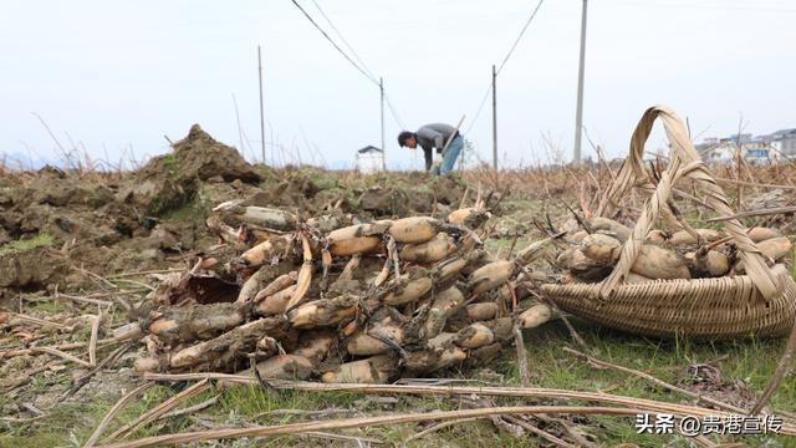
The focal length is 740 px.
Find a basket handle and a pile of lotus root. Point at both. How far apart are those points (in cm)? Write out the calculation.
Basket handle: pixel (663, 193), depth ≈ 188.1 cm
Pile of lotus root: pixel (341, 298), depth ≈ 176.2 cm
Gap in the image plane ≈ 84.5 cm
Depth gap = 188.1 - 176.2 = 11.9 cm
Distance = √(gap in the image plane² + depth gap²) = √(84.5² + 11.9²) = 85.3 cm
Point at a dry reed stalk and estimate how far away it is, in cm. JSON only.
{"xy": [159, 410], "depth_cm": 170.4}
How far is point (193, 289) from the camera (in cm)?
198.2
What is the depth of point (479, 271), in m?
1.952
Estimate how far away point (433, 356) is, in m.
1.801
